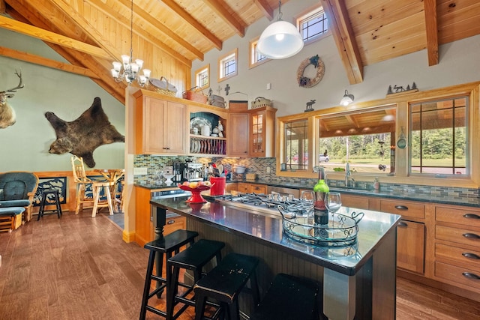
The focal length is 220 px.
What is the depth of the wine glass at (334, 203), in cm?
127.3
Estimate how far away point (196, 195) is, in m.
1.861
